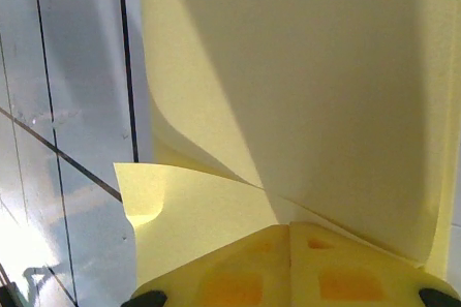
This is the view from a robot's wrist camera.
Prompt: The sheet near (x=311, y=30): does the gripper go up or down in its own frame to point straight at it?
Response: up

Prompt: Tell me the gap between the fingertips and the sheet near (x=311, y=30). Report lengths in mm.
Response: 49

